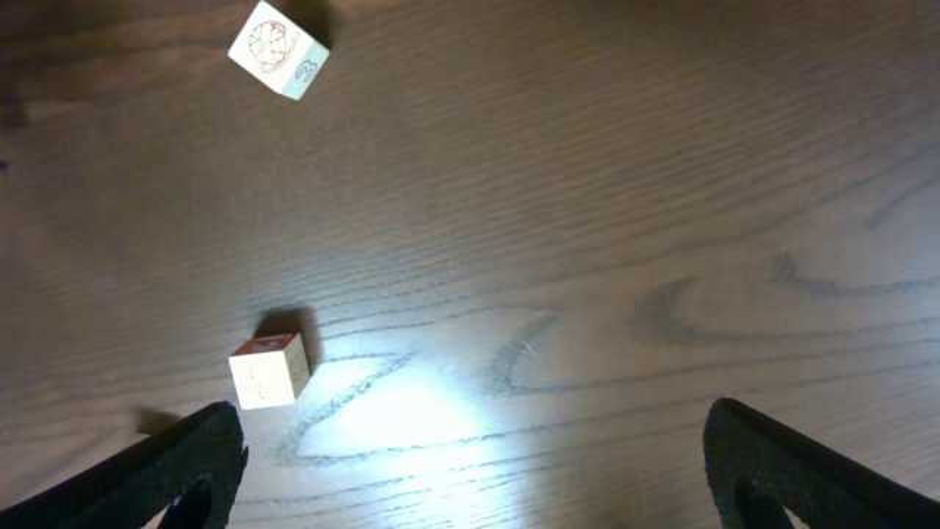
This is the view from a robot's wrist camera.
**Question:** In this image, is the pale block located at column 269, row 366 less than 30 cm from the tips of the fingers? Return a boolean.
**Answer:** True

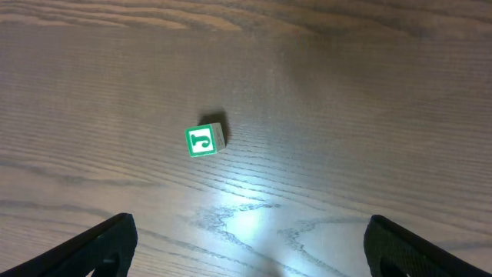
**Question:** In this image, is the green block less than 40 cm from the tips of the fingers? Return a boolean.
**Answer:** True

